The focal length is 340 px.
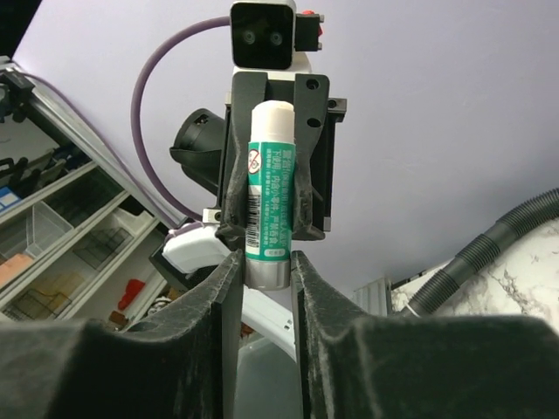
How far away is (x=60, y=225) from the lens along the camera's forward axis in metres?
2.19

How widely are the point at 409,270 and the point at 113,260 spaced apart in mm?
2160

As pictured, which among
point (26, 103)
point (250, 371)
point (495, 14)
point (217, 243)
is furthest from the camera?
point (250, 371)

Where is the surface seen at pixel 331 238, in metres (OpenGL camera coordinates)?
(0.114, -0.062, -0.796)

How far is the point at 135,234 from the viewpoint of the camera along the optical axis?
2575 millimetres

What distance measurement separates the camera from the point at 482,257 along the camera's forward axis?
605 mm

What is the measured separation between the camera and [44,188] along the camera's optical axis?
2.23 m

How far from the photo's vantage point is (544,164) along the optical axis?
2.002 feet

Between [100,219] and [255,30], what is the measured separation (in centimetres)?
250.8

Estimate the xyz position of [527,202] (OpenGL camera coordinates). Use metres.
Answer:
(0.444, 0.018, -0.613)

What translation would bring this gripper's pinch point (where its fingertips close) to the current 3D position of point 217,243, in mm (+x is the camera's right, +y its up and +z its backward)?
(-71, -18, -260)

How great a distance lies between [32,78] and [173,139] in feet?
1.08

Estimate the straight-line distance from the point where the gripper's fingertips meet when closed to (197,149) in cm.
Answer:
17.4

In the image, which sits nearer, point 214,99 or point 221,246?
point 221,246

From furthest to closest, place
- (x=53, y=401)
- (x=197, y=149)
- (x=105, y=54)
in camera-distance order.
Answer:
1. (x=105, y=54)
2. (x=197, y=149)
3. (x=53, y=401)

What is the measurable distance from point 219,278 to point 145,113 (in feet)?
2.32

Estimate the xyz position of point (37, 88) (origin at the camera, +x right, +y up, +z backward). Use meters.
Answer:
(-0.529, 0.268, -0.733)

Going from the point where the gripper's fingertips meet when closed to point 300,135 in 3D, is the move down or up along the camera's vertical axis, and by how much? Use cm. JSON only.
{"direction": "up", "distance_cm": 5.9}

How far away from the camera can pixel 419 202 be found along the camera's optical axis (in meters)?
0.70

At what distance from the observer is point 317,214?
0.20 m

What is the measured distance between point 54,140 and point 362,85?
9.787ft

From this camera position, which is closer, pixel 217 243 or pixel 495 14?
pixel 217 243

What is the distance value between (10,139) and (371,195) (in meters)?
2.91

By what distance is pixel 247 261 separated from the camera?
142mm

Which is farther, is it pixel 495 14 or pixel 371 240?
pixel 371 240

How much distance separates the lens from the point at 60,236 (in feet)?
7.08

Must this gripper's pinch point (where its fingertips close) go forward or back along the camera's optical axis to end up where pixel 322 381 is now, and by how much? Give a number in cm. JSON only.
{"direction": "back", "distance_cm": 9.3}
